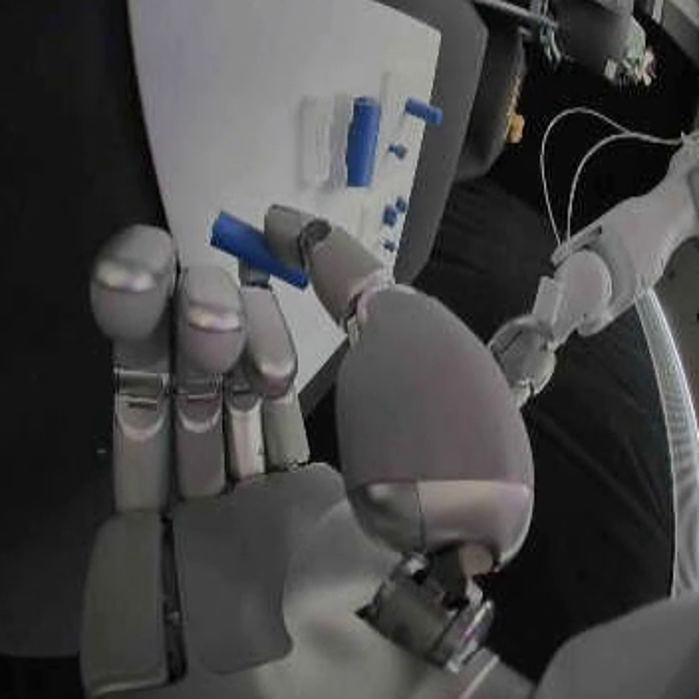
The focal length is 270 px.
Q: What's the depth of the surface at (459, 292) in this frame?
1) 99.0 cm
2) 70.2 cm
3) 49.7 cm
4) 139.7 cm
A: 4
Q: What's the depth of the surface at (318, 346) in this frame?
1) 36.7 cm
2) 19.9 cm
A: 1
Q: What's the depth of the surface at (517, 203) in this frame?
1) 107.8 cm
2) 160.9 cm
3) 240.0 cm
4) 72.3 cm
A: 3
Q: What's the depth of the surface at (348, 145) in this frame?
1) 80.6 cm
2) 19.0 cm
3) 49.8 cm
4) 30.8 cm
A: 2
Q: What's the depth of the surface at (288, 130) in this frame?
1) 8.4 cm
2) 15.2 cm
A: 2
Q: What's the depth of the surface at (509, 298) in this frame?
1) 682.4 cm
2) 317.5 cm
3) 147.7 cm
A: 3
